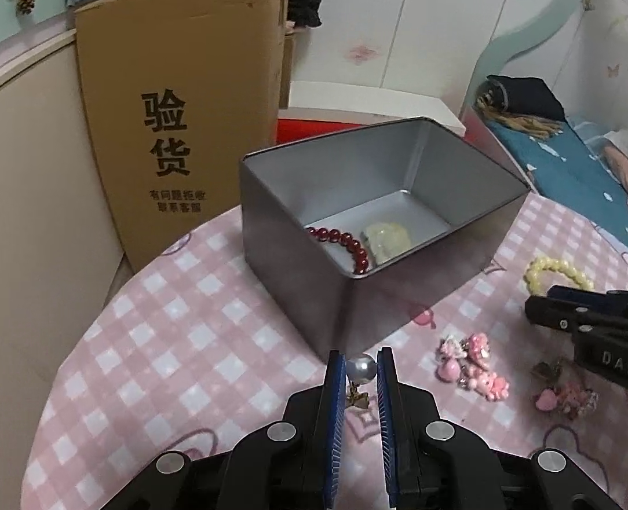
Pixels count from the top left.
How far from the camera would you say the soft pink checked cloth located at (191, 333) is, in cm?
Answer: 18.0 cm.
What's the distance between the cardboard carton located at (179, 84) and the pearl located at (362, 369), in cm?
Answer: 73.9 cm.
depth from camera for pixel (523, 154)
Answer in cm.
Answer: 104.0 cm.
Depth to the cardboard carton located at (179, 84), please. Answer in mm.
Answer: 663 mm.
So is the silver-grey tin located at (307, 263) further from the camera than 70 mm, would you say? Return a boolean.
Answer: True
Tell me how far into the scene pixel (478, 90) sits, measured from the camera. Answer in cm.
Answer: 129.7 cm.
